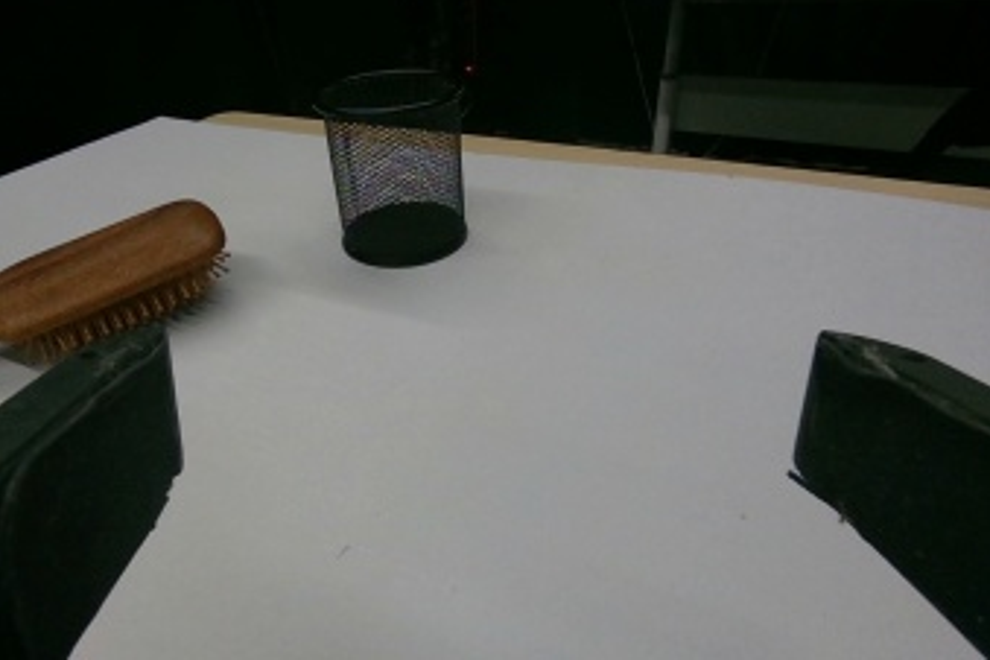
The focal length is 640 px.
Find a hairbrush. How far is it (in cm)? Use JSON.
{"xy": [51, 293], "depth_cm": 31.5}
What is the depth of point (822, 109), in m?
1.52
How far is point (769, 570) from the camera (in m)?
0.20
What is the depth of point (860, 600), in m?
0.19
